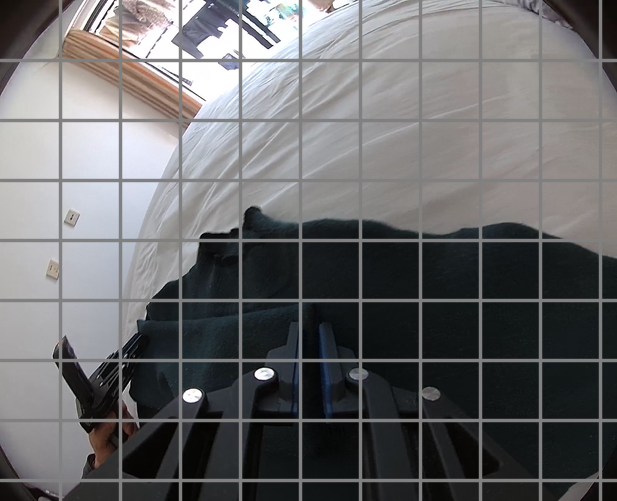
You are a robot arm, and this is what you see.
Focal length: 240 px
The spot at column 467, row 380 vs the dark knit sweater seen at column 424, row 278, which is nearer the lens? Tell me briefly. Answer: The spot at column 467, row 380.
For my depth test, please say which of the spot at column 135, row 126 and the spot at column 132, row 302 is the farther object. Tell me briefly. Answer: It would be the spot at column 135, row 126.
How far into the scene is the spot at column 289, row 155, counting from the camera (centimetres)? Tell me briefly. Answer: Somewhere near 25.5 cm.
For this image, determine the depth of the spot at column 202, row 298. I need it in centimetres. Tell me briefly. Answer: Maybe 23.2 cm.
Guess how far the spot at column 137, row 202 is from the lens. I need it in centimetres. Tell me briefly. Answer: About 137.4 cm from the camera.
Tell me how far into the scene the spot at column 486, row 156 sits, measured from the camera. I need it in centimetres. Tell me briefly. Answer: Looks like 12.4 cm.
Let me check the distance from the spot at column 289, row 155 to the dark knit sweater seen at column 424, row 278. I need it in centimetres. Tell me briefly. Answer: roughly 21.1 cm
